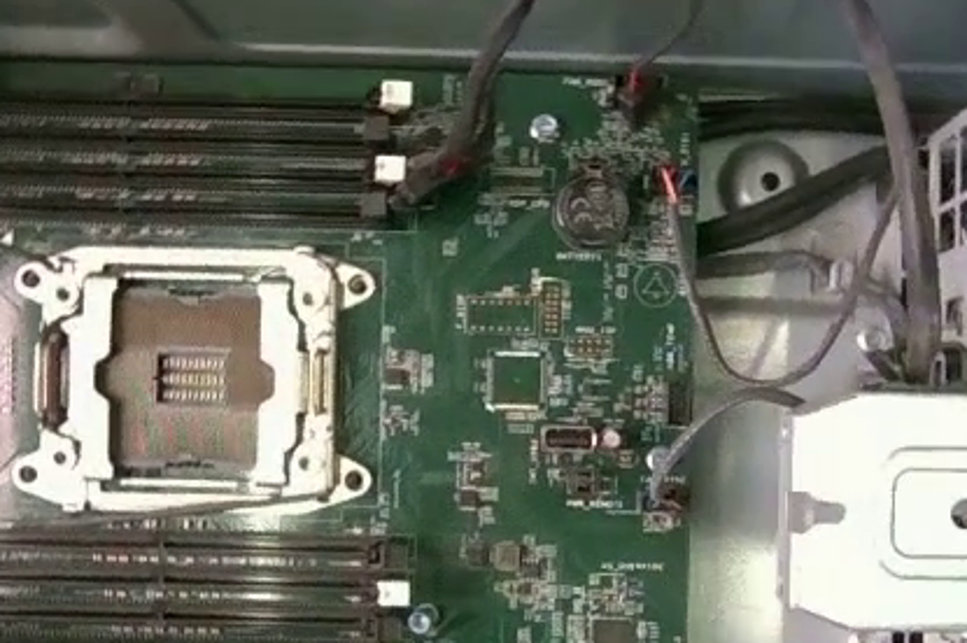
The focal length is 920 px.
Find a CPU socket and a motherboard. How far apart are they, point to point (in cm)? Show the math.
CPU socket: pixel (182, 359), depth: about 26.2 cm
Motherboard: pixel (243, 509), depth: about 26.3 cm
Offset in the image plane: about 4.6 cm
Depth offset = 26.3 - 26.2 = 0.1 cm
Straight-line distance = sqrt(offset in the image plane^2 + depth offset^2) = sqrt(4.6^2 + 0.1^2) = 4.6 cm
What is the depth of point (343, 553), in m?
0.262
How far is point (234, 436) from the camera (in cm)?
26.2
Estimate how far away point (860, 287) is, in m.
0.276
